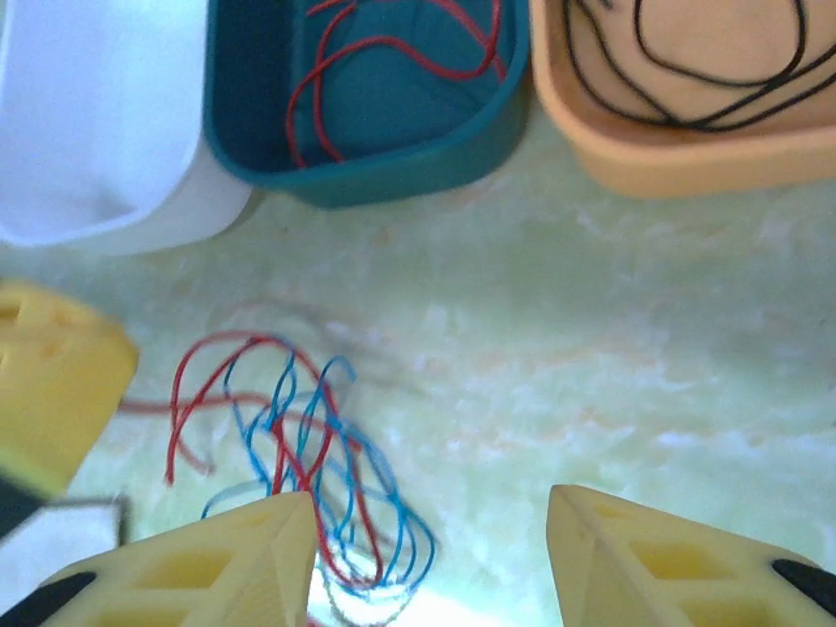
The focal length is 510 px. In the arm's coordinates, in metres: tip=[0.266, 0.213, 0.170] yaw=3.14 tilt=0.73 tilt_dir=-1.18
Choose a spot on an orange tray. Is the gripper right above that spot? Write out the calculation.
Orange tray: at (724, 38)
Spot straight below the gripper: (540, 462)
Offset right in the picture ≈ 0.103 m
Offset up in the picture ≈ 0.194 m
Picture right, in the arm's axes = (cos(yaw), sin(yaw)) = (cos(3.14), sin(3.14)) = (-1.000, 0.002)
Picture up, in the arm's axes = (-sin(yaw), cos(yaw)) = (-0.002, -1.000)
Move = offset right × picture right + offset up × picture up = 0.103 × (-1.000, 0.002) + 0.194 × (-0.002, -1.000) = (-0.103, -0.194) m
Target = tip + move = (0.266, 0.213) + (-0.103, -0.194) = (0.163, 0.019) m
Length of the move = √((-0.103)² + (-0.194)²) = 0.220 m
Lined up (within 0.02 m)? 0.220 ≥ 0.02, so no
